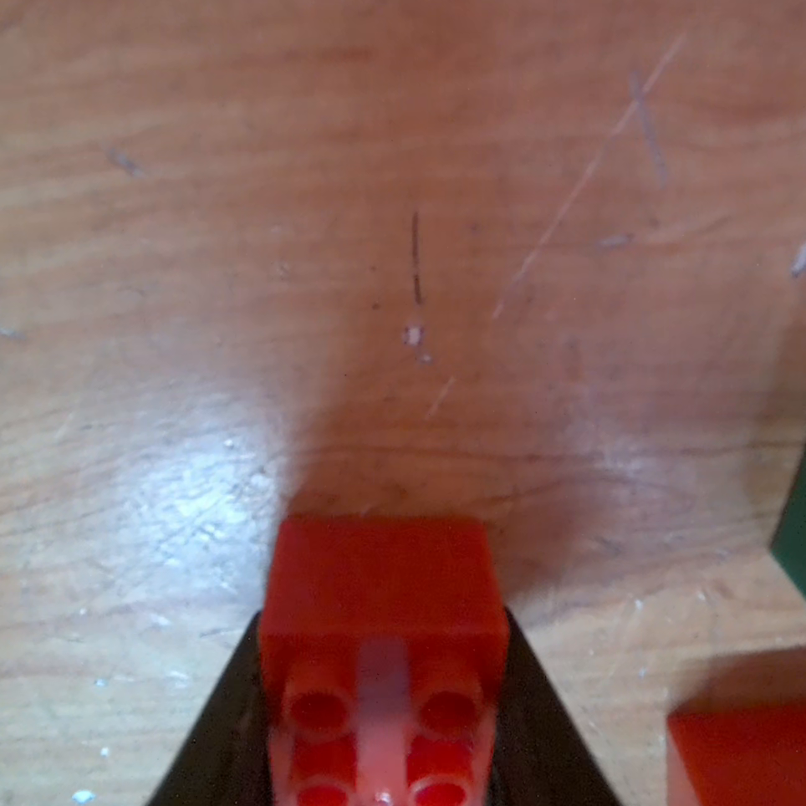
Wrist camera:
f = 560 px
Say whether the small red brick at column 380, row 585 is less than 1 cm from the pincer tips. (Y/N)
N.
